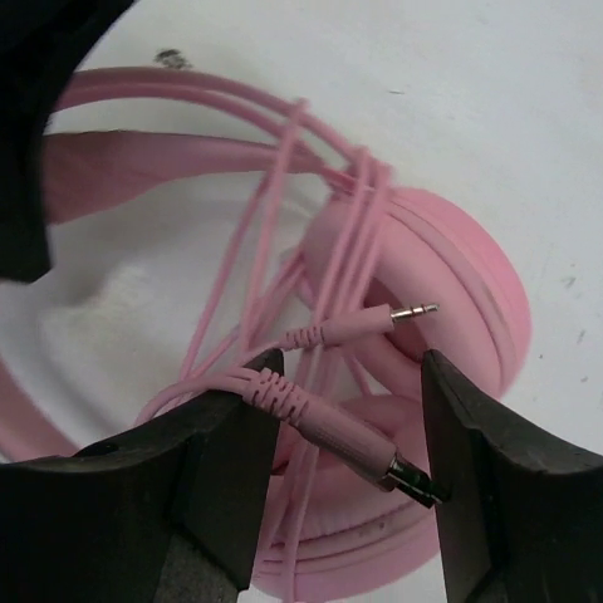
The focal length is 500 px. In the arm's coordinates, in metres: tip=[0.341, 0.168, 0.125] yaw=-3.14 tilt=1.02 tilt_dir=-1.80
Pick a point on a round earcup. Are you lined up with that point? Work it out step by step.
Round earcup: at (460, 277)
Where the gripper would land if it went straight down: (283, 355)
Gap right in the image: about 0.041 m
Gap up in the image: about 0.029 m
Image right, in the arm's axes = (cos(yaw), sin(yaw)) = (cos(-3.14), sin(-3.14)) = (-1.000, -0.002)
Image up, in the arm's axes = (-sin(yaw), cos(yaw)) = (0.002, -1.000)
Move = gap right * image right + gap up * image up = 0.041 * (-1.000, -0.002) + 0.029 * (0.002, -1.000) = (-0.041, -0.029) m
Goal = tip + move = (0.341, 0.168) + (-0.041, -0.029) = (0.300, 0.139) m
Distance to move = sqrt((-0.041)^2 + (-0.029)^2) = 0.050 m
Lined up (within 0.02 m)? 0.050 >= 0.02, so no
